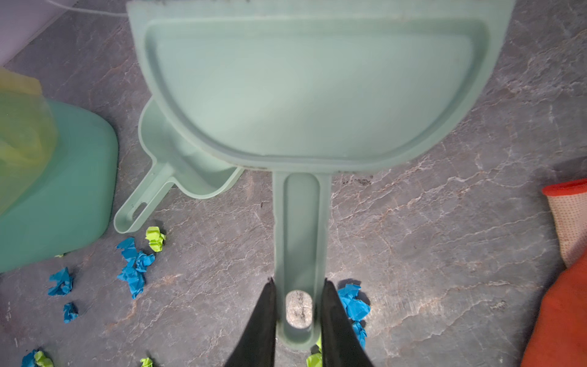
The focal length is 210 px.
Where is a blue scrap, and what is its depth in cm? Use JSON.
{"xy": [62, 277], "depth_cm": 31.9}
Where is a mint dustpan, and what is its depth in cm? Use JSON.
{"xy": [308, 89], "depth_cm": 6.6}
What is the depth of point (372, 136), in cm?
6.9
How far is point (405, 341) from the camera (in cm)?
18.5
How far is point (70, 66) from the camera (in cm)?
32.2
